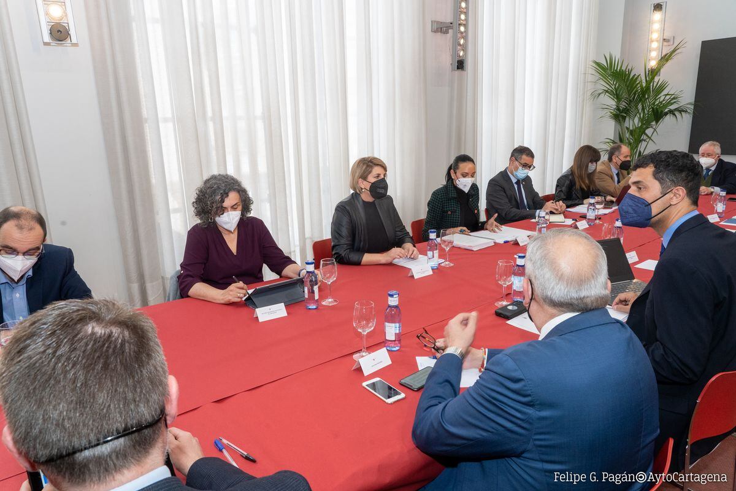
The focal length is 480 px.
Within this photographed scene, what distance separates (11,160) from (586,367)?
403 centimetres

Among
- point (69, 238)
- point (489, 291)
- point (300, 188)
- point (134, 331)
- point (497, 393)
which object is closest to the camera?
point (134, 331)

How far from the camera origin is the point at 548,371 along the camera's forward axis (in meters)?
1.21

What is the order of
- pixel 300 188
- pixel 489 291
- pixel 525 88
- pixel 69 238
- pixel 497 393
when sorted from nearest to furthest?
1. pixel 497 393
2. pixel 489 291
3. pixel 69 238
4. pixel 300 188
5. pixel 525 88

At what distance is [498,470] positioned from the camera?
4.41ft

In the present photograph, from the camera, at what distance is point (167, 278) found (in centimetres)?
441

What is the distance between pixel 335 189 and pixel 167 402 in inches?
176

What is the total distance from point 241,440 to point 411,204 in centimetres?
479

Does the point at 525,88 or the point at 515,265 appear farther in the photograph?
the point at 525,88

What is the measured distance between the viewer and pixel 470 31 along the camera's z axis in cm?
616

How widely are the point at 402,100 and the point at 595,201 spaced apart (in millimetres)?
2433

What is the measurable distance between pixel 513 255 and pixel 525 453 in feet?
7.33

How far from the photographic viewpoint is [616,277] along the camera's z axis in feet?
8.83

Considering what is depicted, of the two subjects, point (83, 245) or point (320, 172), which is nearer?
point (83, 245)

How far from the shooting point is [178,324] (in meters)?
2.27

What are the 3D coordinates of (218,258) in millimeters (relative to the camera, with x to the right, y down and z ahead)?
(-937, 79, 2975)

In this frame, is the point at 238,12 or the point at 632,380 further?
the point at 238,12

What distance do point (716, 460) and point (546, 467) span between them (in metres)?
2.07

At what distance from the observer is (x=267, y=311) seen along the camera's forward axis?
233 cm

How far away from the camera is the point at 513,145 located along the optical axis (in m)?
6.95

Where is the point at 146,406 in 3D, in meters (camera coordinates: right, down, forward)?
(-0.40, 0.29, 0.86)

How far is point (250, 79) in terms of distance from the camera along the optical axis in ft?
14.8

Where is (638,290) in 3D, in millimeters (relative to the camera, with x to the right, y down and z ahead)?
(1418, 237, 2500)
